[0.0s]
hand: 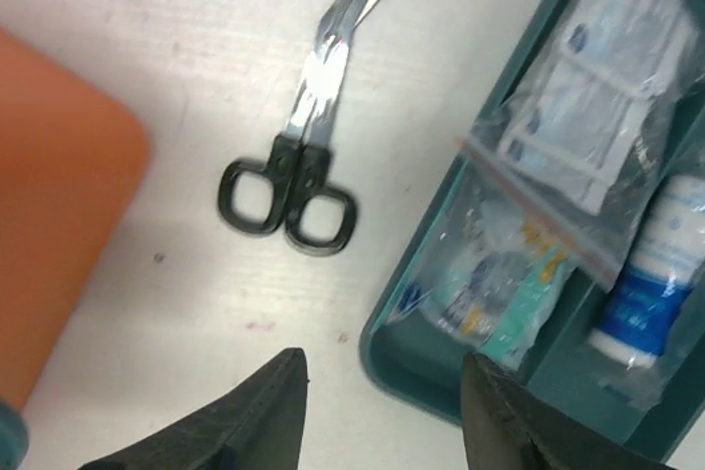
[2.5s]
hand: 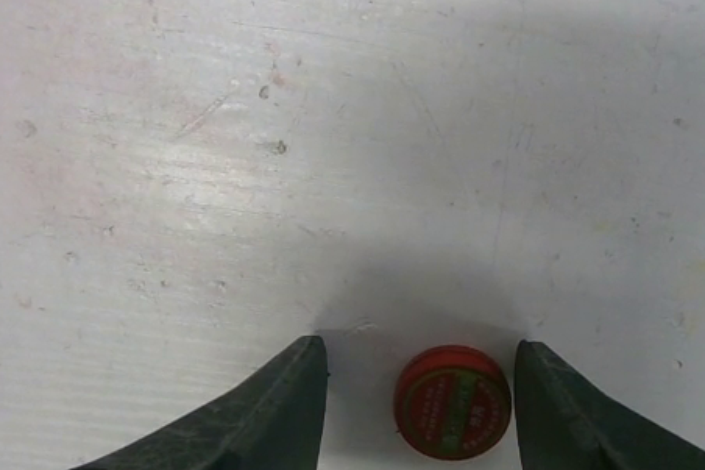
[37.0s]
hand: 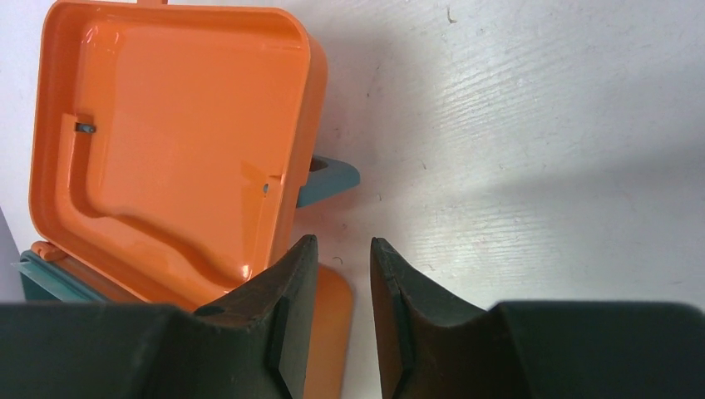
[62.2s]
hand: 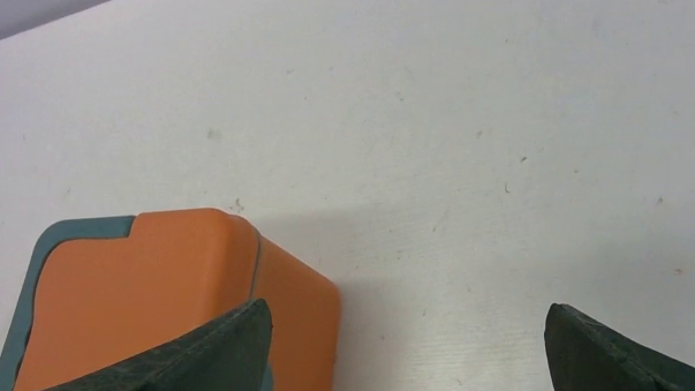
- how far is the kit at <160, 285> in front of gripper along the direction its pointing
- approx. 7.7 centimeters
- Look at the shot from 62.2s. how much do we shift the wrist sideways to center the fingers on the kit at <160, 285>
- 13.5 centimeters left
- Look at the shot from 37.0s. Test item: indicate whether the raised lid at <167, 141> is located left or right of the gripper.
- left
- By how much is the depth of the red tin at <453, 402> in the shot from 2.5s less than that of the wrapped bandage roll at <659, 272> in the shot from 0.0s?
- 9.6 centimeters
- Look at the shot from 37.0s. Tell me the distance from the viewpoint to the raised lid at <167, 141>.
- approx. 22.1 centimeters
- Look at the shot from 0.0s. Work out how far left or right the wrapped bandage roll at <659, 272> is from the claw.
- 11.5 centimeters right
